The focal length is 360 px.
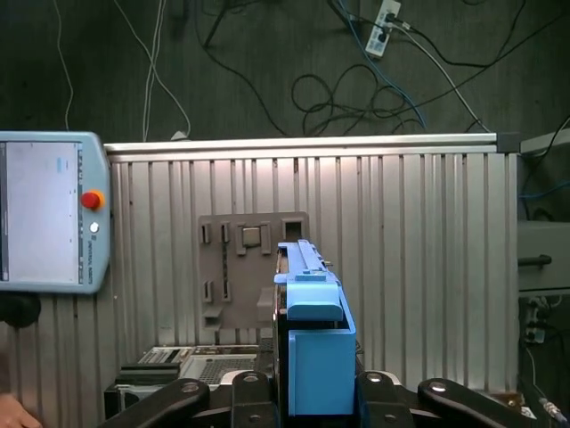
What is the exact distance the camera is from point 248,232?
658 millimetres

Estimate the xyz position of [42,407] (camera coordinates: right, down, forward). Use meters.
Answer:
(-0.478, 0.377, 0.694)

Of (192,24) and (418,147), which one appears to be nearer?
(418,147)

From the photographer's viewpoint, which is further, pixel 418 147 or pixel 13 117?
pixel 13 117

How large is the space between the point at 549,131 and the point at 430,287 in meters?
1.287

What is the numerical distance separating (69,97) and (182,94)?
1.658 feet

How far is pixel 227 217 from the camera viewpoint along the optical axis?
0.667m

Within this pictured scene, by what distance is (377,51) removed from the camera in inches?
57.98

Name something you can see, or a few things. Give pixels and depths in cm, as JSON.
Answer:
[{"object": "disk", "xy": [312, 308], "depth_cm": 10.5}, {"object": "ribbed table", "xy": [419, 231], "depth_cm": 67.1}]

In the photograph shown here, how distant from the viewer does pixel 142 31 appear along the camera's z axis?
151.6cm

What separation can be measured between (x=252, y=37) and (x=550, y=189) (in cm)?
143.0

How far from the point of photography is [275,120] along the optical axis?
4.969 feet

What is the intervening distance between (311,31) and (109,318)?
1354 mm

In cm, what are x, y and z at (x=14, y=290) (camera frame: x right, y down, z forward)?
(-50.4, 13.6, 65.7)

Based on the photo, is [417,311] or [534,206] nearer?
[417,311]

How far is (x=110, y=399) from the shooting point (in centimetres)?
51.0

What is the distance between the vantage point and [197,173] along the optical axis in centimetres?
67.6

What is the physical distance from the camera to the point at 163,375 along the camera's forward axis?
53.4 cm
